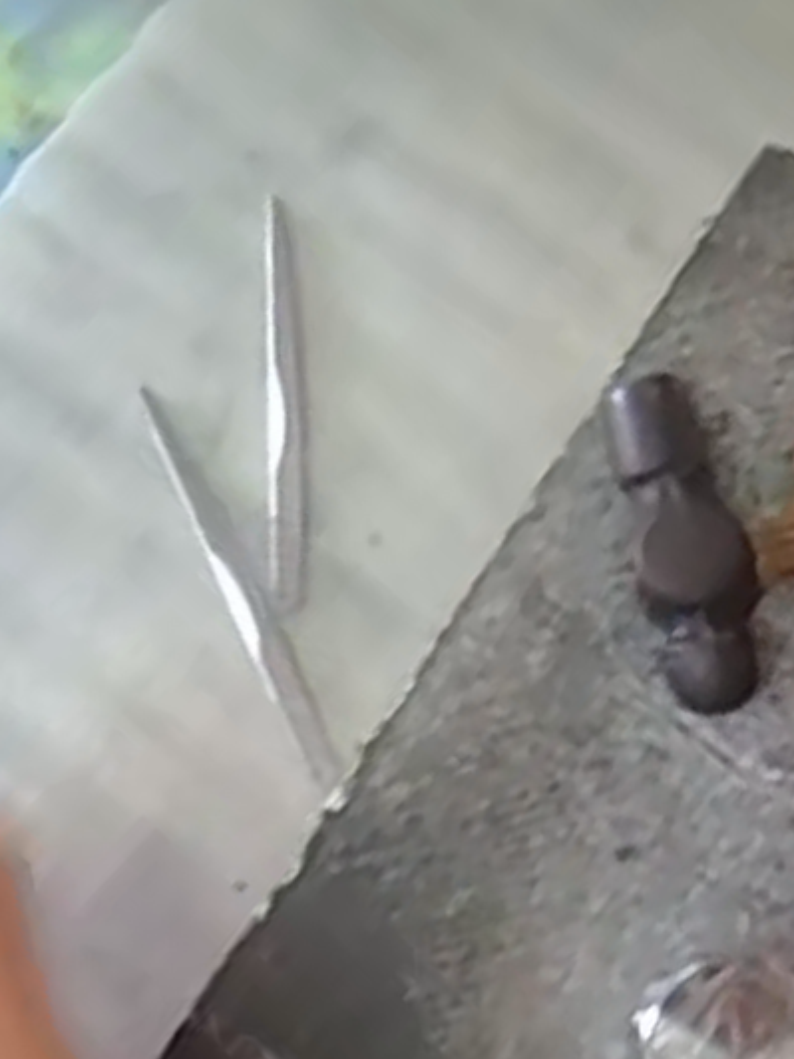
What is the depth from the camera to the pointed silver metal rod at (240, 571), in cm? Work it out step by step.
Edges: (140, 392), (338, 786)
Real span parallel to the image plane ~ 10.3 cm
Span in the image = sqrt((338 - 140)**2 + (786 - 392)**2) = 441 px
Focal length ~ 1530 px
Depth = focal length * real span / span in the image = 1530 * 10.3 / 441 = 35.7 cm
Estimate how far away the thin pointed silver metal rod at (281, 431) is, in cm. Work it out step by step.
Edges: (281, 201), (289, 612)
Real span parallel to the image plane ~ 9.9 cm
Span in the image = sqrt((289 - 281)**2 + (612 - 201)**2) = 411 px
Depth = focal length * real span / span in the image = 1530 * 9.9 / 411 = 36.9 cm
